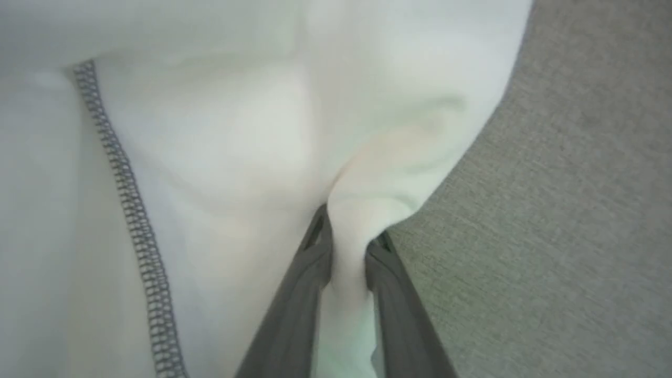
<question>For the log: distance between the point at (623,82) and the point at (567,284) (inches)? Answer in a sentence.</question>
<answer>I get 2.8 inches.</answer>
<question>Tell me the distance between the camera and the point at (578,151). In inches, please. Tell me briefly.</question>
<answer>3.3 inches.</answer>
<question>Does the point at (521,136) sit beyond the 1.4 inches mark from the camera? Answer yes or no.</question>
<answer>Yes.</answer>
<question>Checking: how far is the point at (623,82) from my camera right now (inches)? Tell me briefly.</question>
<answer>Depth: 3.3 inches.</answer>
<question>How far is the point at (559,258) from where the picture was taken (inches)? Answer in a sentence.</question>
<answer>It's 3.4 inches away.</answer>
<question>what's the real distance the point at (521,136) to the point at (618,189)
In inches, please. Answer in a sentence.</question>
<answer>I'd say 1.5 inches.</answer>
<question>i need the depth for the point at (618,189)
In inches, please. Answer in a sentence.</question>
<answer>It's 3.3 inches away.</answer>
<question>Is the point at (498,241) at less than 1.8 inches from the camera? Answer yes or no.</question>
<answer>No.</answer>
